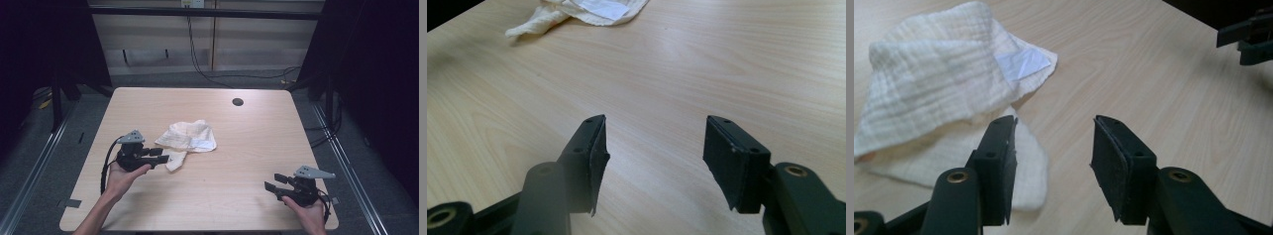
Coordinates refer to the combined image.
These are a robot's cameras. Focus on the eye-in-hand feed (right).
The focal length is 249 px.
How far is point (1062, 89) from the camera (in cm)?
27.1
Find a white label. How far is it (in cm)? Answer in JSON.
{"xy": [1021, 64], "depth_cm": 26.1}
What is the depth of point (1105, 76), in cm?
30.1
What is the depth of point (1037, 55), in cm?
28.1
